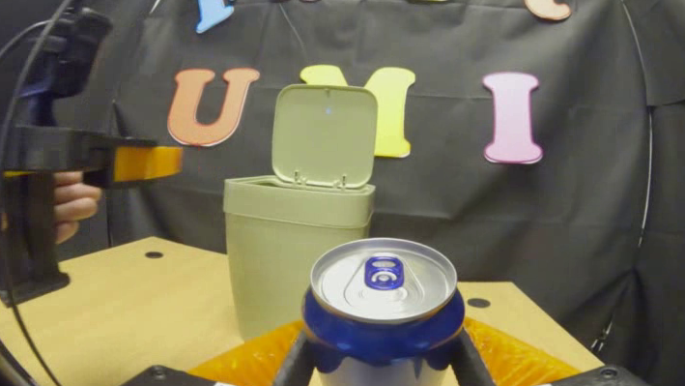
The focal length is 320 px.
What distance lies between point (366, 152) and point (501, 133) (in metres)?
0.45

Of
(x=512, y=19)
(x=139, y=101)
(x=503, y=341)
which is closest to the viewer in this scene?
(x=503, y=341)

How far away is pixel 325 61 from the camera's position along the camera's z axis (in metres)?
0.90

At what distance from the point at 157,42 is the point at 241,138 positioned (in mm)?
651

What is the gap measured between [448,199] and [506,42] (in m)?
0.58

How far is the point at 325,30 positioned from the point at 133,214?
39.96 inches

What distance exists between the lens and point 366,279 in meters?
0.11

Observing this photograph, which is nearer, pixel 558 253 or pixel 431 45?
pixel 558 253

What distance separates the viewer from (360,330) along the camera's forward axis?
93 mm

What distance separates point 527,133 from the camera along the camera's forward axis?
0.72 meters

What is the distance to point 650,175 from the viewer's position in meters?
0.58

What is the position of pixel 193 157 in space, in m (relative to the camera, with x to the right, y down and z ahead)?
(-0.494, -0.127, 0.922)

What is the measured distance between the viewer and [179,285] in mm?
625

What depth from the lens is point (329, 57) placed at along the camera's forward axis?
2.956ft

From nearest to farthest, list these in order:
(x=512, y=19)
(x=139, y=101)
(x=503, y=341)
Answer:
1. (x=503, y=341)
2. (x=512, y=19)
3. (x=139, y=101)

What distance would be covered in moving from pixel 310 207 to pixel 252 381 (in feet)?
1.01

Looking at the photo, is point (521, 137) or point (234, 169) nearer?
point (521, 137)

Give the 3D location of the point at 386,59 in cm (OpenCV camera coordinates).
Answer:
(12.6, -46.6, 86.1)

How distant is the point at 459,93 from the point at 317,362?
0.87m

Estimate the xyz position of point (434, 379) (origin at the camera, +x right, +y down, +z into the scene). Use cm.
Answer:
(3.5, 9.1, 10.4)

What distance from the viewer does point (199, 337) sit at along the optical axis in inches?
17.19

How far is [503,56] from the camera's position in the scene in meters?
0.74

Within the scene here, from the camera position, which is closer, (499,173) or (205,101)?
(499,173)
